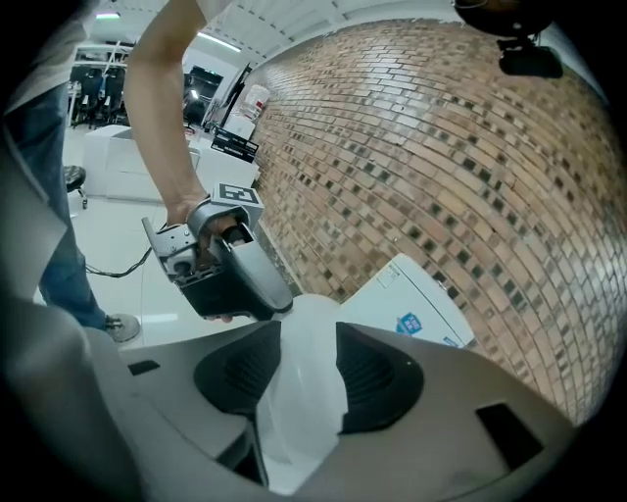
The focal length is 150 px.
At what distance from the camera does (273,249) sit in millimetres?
1081

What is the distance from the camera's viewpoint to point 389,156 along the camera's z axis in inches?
22.27

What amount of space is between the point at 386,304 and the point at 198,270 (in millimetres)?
473

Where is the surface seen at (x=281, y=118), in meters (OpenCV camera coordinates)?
(-0.259, -1.257, 1.145)

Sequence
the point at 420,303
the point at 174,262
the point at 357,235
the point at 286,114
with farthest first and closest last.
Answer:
the point at 286,114, the point at 357,235, the point at 420,303, the point at 174,262

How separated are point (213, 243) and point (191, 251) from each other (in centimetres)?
2.6

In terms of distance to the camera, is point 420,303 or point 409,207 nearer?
point 420,303

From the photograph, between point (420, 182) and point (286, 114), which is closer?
point (420, 182)

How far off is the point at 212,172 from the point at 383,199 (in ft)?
3.924

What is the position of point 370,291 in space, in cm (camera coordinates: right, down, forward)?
(20.6, 14.5, 45.7)

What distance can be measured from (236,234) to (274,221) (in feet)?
3.245

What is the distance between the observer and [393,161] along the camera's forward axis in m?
0.556

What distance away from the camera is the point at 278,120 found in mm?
1173

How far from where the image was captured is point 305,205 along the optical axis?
0.906 meters

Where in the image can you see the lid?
(304, 392)

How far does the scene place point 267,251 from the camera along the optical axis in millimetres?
1125

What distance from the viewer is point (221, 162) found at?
953mm

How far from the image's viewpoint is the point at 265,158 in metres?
1.260
